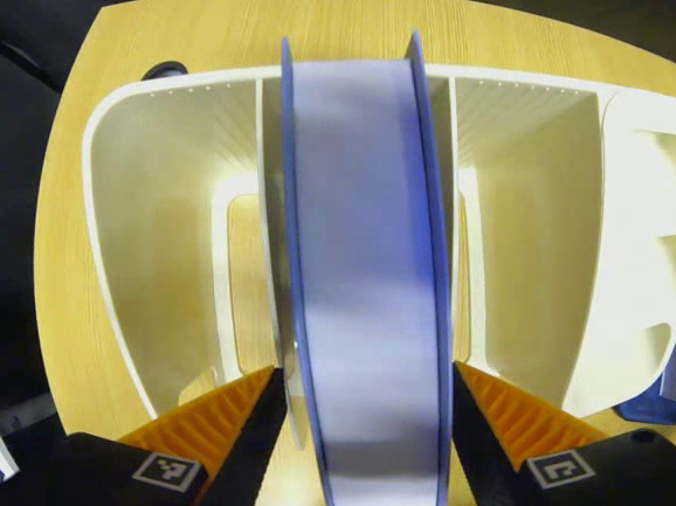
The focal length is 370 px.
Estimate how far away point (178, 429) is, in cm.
8.8
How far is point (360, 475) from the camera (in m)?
0.110
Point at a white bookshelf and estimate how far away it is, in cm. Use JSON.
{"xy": [539, 264], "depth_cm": 22.2}
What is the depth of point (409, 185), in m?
0.116
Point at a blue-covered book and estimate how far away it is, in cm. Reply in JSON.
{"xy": [367, 300], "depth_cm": 11.5}
